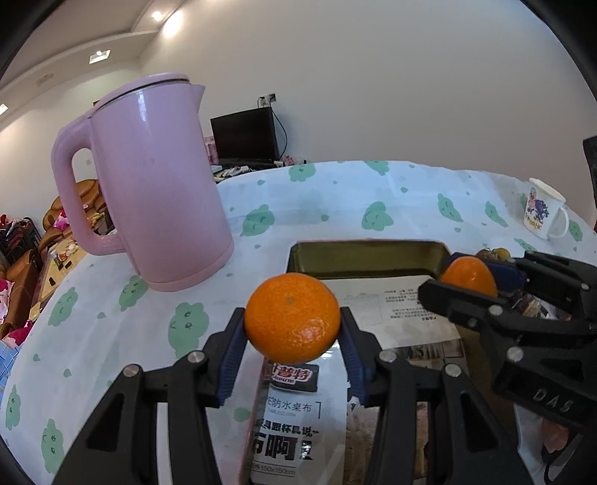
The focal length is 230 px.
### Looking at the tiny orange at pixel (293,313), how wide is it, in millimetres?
44 mm

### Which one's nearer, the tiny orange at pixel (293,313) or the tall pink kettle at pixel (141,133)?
the tiny orange

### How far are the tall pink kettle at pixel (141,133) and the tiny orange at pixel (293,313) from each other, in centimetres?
20.0 cm

